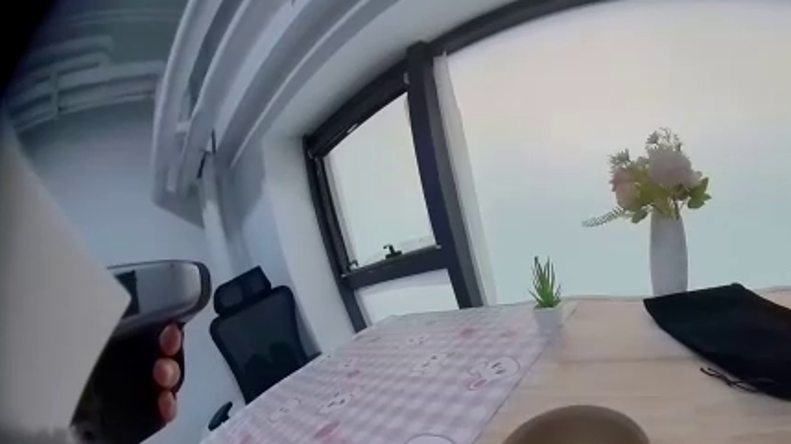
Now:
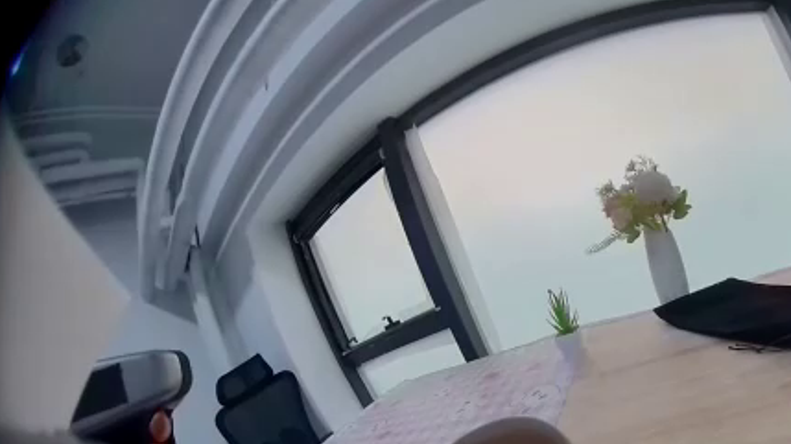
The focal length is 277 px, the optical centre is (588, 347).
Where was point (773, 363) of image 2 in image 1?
[738, 404]
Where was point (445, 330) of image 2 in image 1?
[442, 270]
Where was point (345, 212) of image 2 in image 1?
[363, 133]
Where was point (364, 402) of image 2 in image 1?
[356, 327]
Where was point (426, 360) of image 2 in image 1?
[421, 296]
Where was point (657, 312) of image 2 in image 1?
[646, 303]
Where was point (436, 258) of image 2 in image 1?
[443, 195]
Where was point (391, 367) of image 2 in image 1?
[386, 297]
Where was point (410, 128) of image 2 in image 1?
[440, 55]
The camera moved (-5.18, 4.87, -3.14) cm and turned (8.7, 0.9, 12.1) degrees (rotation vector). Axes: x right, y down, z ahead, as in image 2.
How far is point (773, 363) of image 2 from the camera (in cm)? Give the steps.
Match in image 1: (738, 404)
Lens distortion: too large to triangulate
Depth by eye ~ 30.2 cm
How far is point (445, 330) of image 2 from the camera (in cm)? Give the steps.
Match in image 1: (442, 270)
Lens distortion: too large to triangulate
Depth by eye ~ 119.3 cm
